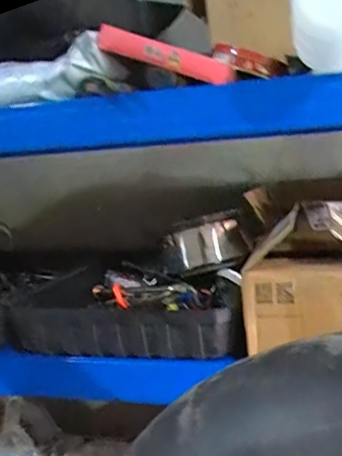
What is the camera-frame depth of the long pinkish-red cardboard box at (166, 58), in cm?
49.7
